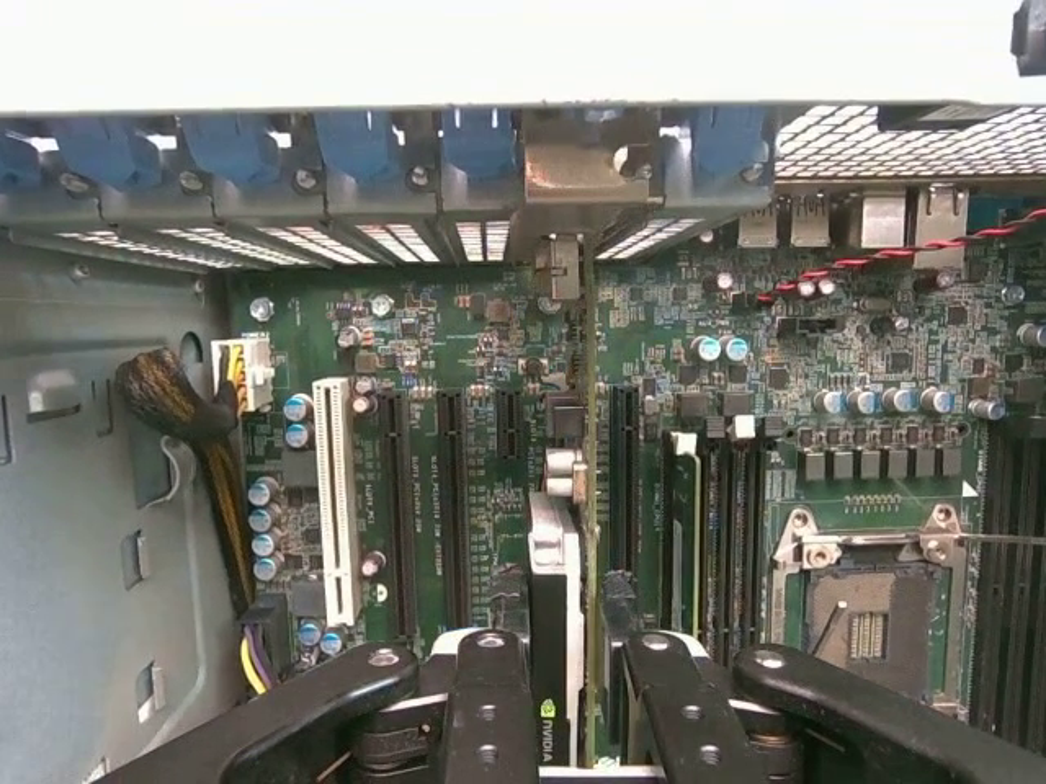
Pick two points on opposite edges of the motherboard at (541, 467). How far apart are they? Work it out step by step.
Real span ≈ 27.5 cm
Edges: (246, 459), (984, 479)
Span in pixels = √((984 - 246)² + (479 - 459)²) = 738 px
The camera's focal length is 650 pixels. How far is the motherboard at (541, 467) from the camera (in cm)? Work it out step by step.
Depth = focal length · real span / span in pixels = 650 · 27.5 / 738 = 24.2 cm
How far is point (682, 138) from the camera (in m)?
0.117
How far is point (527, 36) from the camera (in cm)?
7.6
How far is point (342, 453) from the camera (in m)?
0.219
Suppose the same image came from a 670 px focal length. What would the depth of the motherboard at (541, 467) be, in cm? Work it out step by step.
Depth = focal length · real span / span in pixels = 670 · 27.5 / 738 = 25.0 cm
